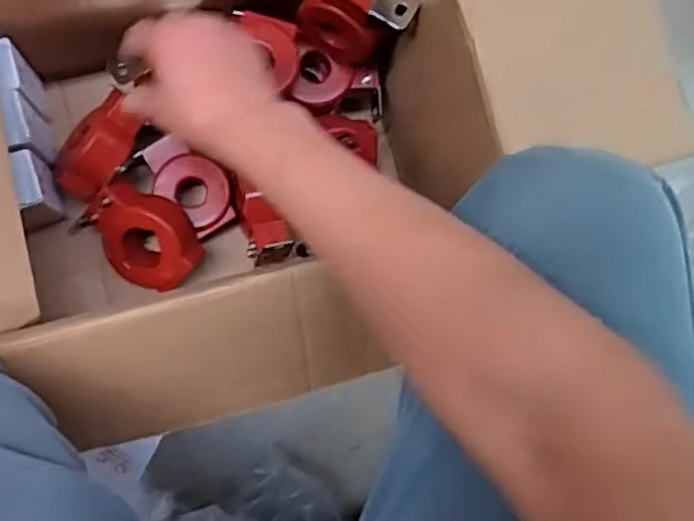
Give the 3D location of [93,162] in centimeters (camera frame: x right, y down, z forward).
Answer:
(-25.1, -9.7, 64.8)

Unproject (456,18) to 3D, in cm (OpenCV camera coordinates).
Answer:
(8.1, -19.0, 54.1)

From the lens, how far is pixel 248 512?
2.321 ft

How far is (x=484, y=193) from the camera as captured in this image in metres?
0.44

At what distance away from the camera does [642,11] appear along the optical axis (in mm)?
530

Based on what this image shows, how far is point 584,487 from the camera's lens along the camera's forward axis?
0.30 m

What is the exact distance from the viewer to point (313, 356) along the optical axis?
550mm

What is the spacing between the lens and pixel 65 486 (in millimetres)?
404

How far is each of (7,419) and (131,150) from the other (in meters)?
0.35

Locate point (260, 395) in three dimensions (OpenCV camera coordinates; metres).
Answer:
(-0.074, 0.107, 0.566)

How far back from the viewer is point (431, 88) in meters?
0.63

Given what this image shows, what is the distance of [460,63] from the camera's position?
55.6 cm

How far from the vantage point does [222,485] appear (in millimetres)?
735
